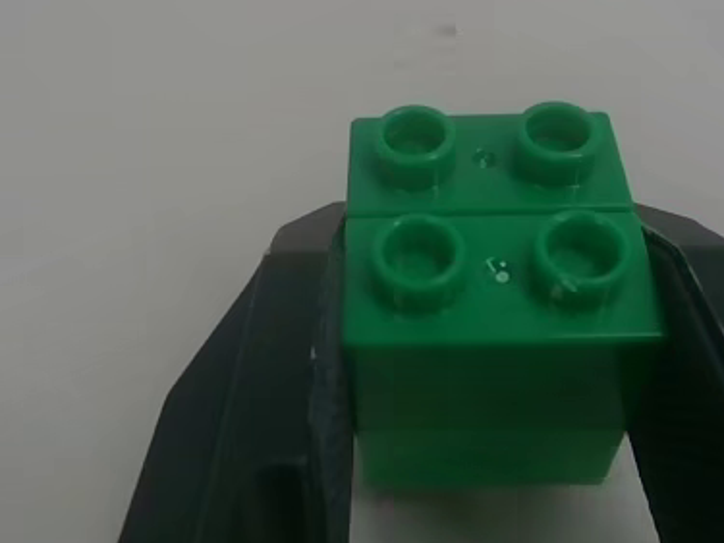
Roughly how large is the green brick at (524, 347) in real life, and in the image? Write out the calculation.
Actual size ≈ 2.9 cm
Edge pixels: (348, 354), (657, 343)
Size in the image = √((657 - 348)² + (354 - 343)²) = 309 px
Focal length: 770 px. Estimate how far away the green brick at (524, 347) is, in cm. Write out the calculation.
Depth = focal length × actual size / size in the image = 770 × 2.9 / 309 = 7.2 cm
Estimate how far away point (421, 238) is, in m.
0.08
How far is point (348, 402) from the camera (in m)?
0.08
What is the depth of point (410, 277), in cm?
7.7
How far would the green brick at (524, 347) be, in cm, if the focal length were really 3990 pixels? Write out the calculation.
Depth = focal length × actual size / size in the image = 3990 × 2.9 / 309 = 37.4 cm
